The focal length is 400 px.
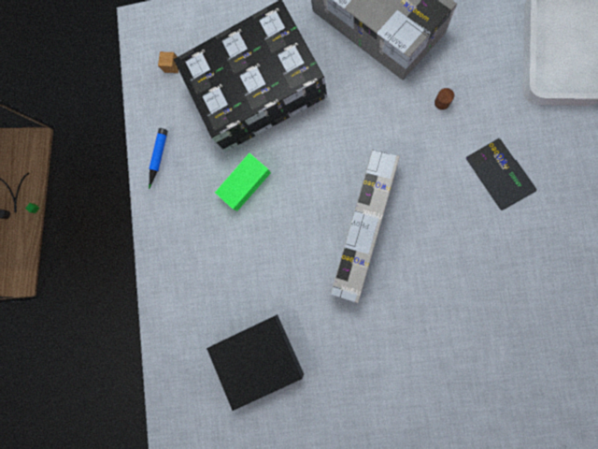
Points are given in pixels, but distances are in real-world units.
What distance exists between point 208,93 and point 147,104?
13.9 cm

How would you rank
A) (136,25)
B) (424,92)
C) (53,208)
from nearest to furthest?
(424,92), (136,25), (53,208)

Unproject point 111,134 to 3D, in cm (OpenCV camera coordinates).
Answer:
(-68.2, -32.8, 143.9)

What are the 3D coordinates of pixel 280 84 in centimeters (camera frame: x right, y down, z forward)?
(-2.4, -18.3, 51.8)

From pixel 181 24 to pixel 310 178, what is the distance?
0.32 metres

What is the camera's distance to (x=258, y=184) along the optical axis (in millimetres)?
563

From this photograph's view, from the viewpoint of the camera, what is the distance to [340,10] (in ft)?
1.74

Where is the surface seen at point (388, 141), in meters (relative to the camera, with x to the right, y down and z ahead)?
(0.125, -0.116, 0.554)

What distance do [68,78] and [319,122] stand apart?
134.5 cm

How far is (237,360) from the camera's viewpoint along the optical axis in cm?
52.1

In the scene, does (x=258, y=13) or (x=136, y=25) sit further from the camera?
(x=136, y=25)

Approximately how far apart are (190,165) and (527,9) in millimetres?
518

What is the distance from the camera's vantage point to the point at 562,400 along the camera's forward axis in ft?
1.61

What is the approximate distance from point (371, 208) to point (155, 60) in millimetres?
409

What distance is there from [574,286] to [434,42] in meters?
0.37

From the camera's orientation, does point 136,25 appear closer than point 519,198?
No

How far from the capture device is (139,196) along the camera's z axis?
1.949 ft

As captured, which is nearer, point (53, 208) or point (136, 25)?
point (136, 25)

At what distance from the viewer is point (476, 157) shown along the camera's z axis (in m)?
0.54

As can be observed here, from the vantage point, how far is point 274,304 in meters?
0.55

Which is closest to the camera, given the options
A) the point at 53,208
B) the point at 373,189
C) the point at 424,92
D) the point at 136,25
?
the point at 373,189

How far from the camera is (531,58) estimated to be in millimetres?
520

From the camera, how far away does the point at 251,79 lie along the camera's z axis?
1.720 ft
